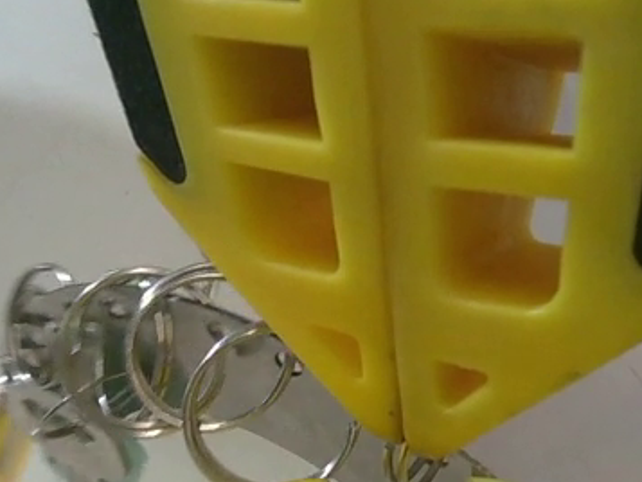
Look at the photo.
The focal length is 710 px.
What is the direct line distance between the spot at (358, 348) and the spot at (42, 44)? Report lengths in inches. About 12.9 in.
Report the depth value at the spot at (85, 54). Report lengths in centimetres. About 35.7 cm.
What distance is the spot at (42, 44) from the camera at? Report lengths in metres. About 0.350 m.
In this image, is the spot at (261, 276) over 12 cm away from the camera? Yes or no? No.
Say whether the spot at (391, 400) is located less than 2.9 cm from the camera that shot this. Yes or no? No.
